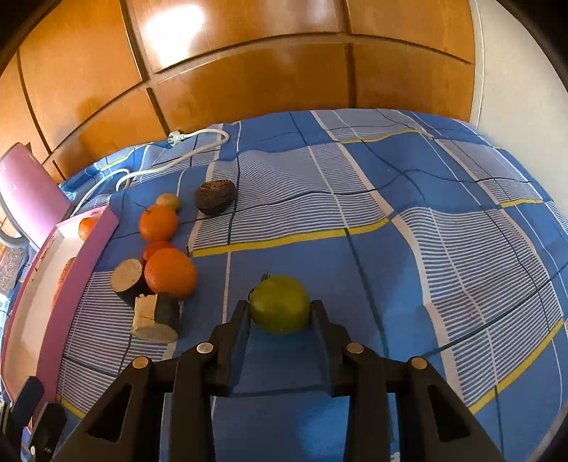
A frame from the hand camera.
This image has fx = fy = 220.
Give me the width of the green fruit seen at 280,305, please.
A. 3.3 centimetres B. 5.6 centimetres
A
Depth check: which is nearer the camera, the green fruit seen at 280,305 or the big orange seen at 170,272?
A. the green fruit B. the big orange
A
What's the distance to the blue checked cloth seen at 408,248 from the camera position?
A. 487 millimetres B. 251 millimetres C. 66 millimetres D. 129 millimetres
D
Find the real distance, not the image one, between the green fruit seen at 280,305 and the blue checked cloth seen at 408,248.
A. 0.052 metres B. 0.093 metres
B
